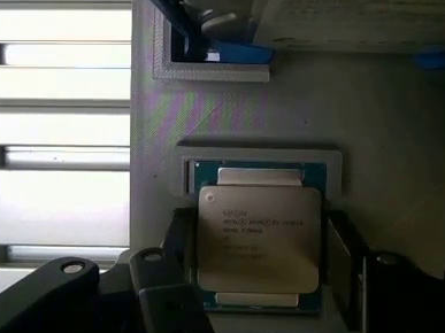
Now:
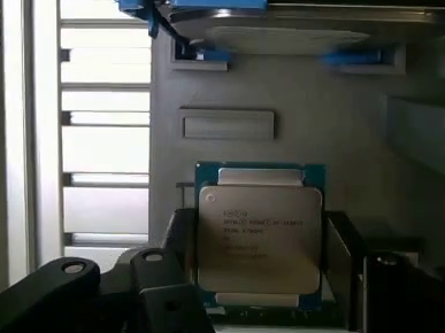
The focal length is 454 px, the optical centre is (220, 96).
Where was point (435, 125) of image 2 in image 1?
out of view
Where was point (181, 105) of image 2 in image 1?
[181, 137]
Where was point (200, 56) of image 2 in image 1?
[214, 57]
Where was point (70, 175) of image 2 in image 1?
[3, 247]
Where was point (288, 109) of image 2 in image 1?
[360, 145]
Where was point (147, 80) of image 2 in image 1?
[126, 96]
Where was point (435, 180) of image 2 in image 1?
out of view
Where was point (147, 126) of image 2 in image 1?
[126, 171]
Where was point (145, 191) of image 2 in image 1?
hidden
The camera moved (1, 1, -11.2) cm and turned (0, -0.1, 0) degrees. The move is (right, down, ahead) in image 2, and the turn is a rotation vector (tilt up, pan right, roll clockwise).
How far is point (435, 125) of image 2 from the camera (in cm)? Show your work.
In image 1: out of view, so can't triangulate
Depth ≈ 20.4 cm
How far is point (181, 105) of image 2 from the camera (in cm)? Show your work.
In image 1: (181, 137)
Lens distortion: small
Corrected for the turn = (181, 137) rotated by (0, 0.1, 0) degrees = (182, 137)
Shift in y = 137 − 105 = 32 px
Pixels from centre = 137 − 96 = 41 px
Depth = (focal length × move down − pixels from centre × move ahead) ÷ shift = (454 × 1 − 41 × (-11.2)) ÷ 32 = (454 − (-459.2)) ÷ 32 = 913.2 ÷ 32 = 28.5 cm
